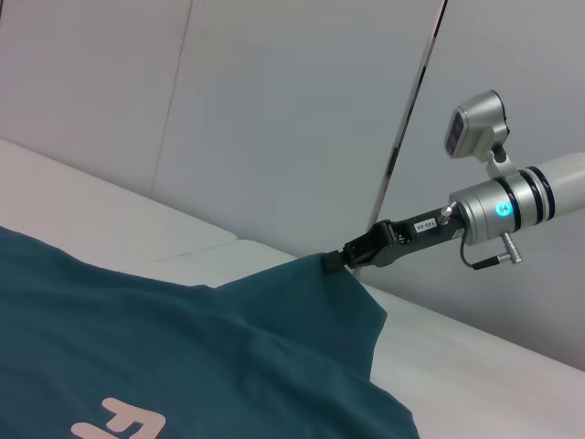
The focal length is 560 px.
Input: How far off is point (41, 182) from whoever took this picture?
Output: 85.4 centimetres.
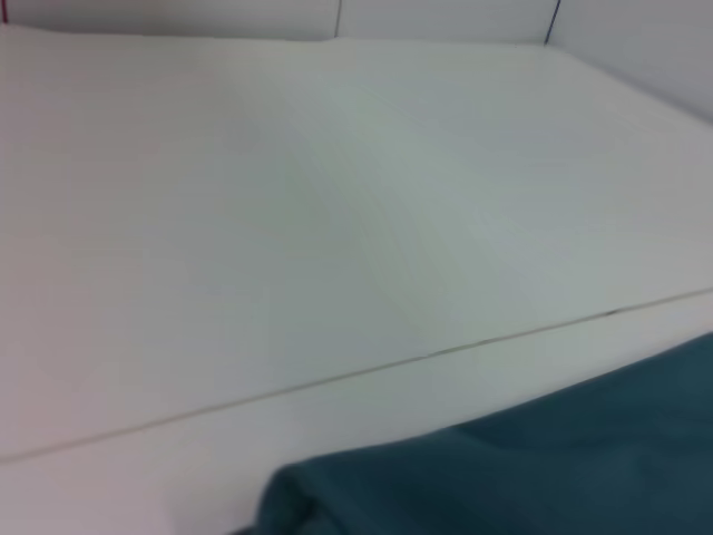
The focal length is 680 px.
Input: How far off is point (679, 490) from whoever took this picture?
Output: 33.0 centimetres.
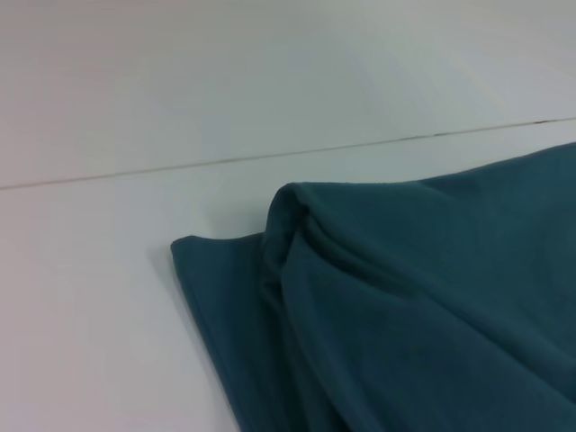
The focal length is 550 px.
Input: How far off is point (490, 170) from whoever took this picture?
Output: 39.5 centimetres.
